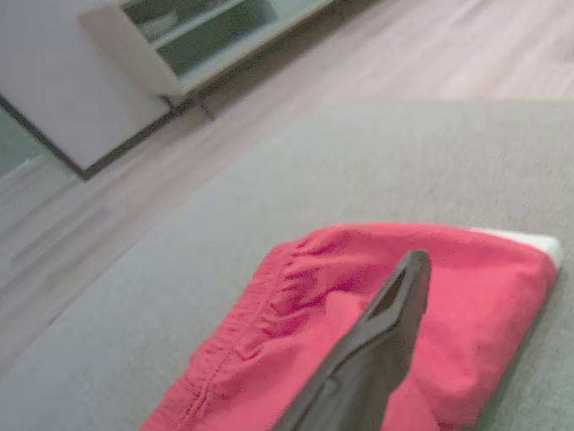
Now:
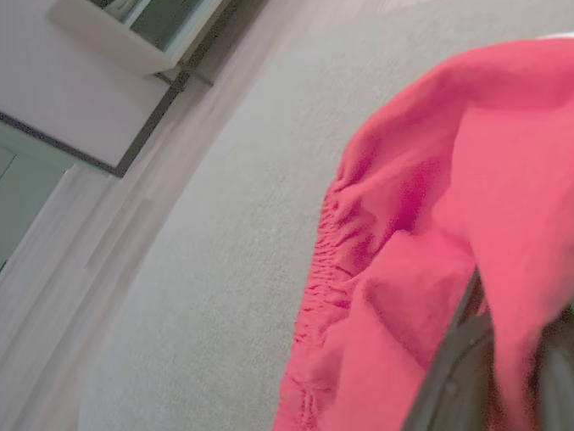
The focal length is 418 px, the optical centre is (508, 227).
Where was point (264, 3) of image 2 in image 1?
[288, 63]
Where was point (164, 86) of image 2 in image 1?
[164, 108]
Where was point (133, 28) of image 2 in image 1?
[159, 50]
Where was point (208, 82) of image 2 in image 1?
[210, 116]
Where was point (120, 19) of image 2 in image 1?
[150, 40]
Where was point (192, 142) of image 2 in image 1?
[176, 165]
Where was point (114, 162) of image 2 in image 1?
[85, 165]
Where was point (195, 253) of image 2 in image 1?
[195, 256]
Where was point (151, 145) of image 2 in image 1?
[130, 158]
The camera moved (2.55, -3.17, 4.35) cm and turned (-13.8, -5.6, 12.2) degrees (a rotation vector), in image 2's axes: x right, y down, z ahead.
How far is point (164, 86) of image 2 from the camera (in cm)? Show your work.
Same point in image 1: (164, 108)
Lens distortion: too large to triangulate
Depth ≈ 178.3 cm
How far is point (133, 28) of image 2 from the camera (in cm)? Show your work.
Same point in image 1: (159, 50)
Lens distortion: too large to triangulate
Depth ≈ 149.9 cm
